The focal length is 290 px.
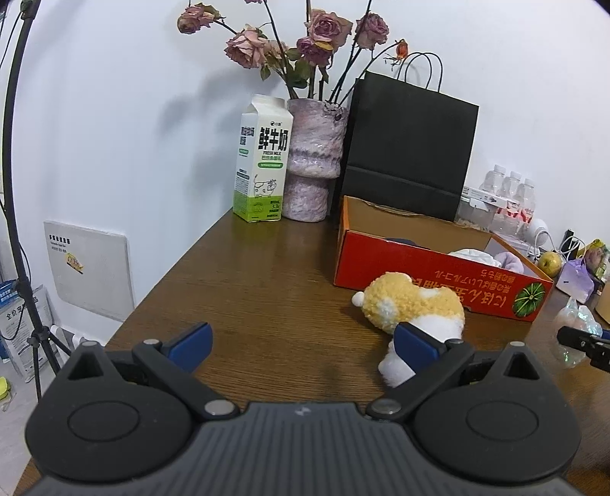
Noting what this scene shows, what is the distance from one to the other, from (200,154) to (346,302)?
523mm

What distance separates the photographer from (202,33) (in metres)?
0.505

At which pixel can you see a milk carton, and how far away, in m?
(263, 160), 0.473 m

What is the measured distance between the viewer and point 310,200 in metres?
0.550

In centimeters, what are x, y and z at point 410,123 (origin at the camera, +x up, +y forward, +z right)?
(25.3, 48.4, 20.7)

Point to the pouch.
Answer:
(576, 324)

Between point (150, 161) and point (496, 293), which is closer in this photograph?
point (496, 293)

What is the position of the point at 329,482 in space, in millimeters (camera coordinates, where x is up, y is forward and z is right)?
(-39, 37, 4)

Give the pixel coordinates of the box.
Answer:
(439, 282)

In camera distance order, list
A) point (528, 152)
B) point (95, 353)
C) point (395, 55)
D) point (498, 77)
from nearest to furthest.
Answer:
point (95, 353)
point (395, 55)
point (498, 77)
point (528, 152)

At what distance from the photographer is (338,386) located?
197 millimetres

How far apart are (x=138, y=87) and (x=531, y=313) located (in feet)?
3.133

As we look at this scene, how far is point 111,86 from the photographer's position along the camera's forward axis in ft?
1.788

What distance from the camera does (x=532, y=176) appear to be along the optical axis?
23.36 inches

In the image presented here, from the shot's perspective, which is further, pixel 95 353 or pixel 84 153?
pixel 84 153

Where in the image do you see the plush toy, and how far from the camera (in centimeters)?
[412, 301], 23.7 centimeters

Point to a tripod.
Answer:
(12,229)

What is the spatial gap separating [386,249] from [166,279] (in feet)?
0.820

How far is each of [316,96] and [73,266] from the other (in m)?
0.936

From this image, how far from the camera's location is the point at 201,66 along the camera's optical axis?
542 millimetres

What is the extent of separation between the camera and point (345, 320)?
27.9 centimetres

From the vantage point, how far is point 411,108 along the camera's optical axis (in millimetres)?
473
